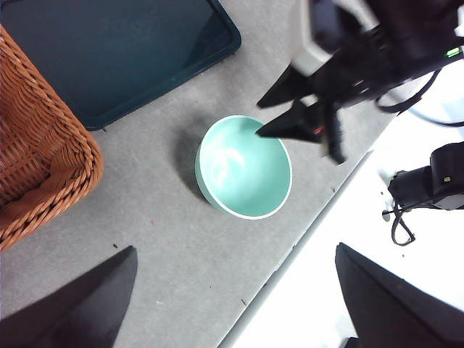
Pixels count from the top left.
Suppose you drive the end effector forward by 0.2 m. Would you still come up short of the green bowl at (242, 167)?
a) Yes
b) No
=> a) Yes
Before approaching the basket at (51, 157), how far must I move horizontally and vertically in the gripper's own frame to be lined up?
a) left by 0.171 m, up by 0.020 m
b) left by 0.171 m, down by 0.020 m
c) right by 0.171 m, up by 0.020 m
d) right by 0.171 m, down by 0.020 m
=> b) left by 0.171 m, down by 0.020 m
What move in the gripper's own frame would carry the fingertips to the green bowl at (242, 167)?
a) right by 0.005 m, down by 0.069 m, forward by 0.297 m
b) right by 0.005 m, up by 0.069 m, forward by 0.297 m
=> a) right by 0.005 m, down by 0.069 m, forward by 0.297 m
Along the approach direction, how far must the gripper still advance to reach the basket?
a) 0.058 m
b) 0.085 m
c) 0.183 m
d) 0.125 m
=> c) 0.183 m
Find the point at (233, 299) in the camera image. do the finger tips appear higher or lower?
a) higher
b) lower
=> a) higher
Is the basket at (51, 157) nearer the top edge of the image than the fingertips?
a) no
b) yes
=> b) yes
